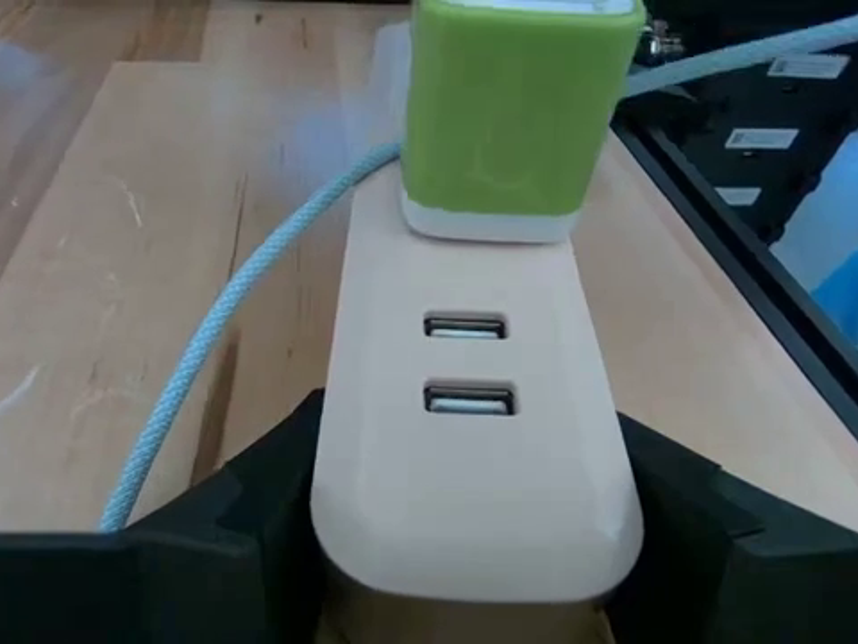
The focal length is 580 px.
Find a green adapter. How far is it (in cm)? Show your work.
Pixel: (517, 110)
Opposite edges: (406, 113), (608, 123)
Span in pixels = sqrt((608 - 406)^2 + (123 - 113)^2) = 202 px
Physical span ≈ 3.3 cm
Depth = focal length * physical span / span in pixels = 580 * 3.3 / 202 = 9.5 cm
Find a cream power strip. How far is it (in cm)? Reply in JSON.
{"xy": [472, 421], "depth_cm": 8.0}
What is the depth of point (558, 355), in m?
0.088
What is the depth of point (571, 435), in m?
0.078
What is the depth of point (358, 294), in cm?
9.9
